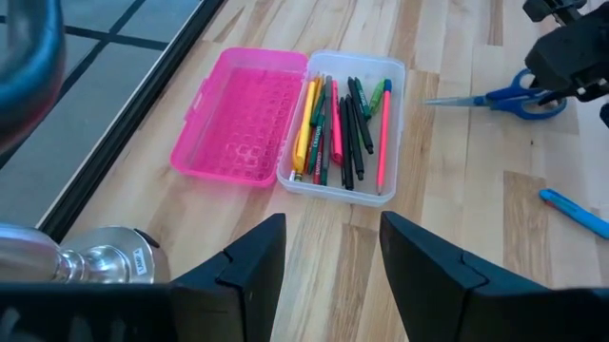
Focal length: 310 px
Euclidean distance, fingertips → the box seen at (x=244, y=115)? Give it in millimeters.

352 millimeters in a straight line.

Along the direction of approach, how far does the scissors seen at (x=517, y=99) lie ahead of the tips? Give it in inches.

About 12.2 inches, forward only.

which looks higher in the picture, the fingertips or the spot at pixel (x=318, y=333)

In the picture, the fingertips appear higher than the spot at pixel (x=318, y=333).

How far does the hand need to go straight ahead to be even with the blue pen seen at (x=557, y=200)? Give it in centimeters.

Something like 21.2 centimeters.

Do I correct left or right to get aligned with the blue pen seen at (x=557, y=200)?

For the blue pen seen at (x=557, y=200), it's right.

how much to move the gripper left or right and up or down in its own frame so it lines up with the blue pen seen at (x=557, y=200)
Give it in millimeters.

You'd move 266 millimeters right and 87 millimeters down.

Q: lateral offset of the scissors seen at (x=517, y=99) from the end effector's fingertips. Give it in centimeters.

Around 26.2 centimeters right.

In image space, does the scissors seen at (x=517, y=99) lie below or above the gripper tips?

The scissors seen at (x=517, y=99) appears above the gripper tips in the image.

